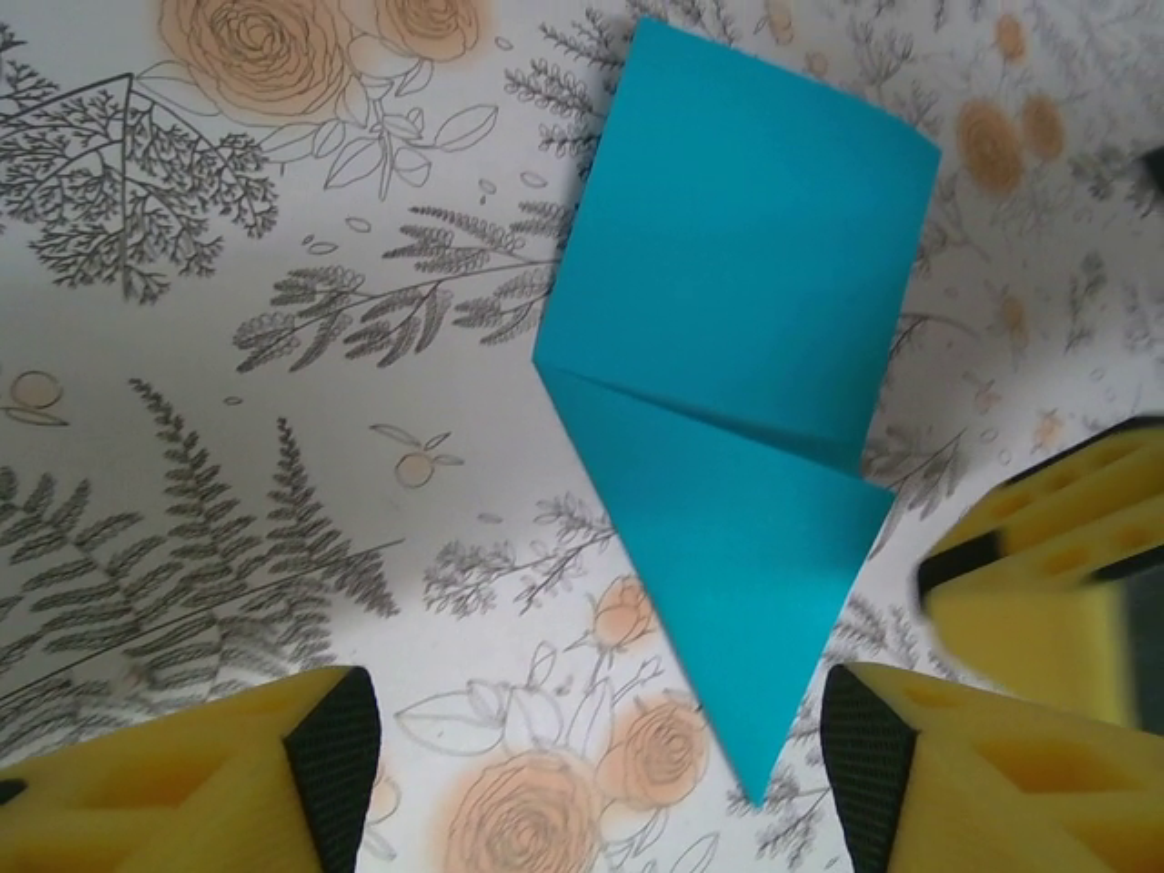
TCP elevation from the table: 7.9 cm
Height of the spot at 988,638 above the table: 7.0 cm
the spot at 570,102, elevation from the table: 0.0 cm
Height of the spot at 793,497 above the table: 2.0 cm
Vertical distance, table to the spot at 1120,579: 9.6 cm
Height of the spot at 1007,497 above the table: 5.7 cm
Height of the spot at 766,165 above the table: 1.6 cm
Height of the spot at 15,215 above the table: 0.0 cm
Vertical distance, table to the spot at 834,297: 1.6 cm
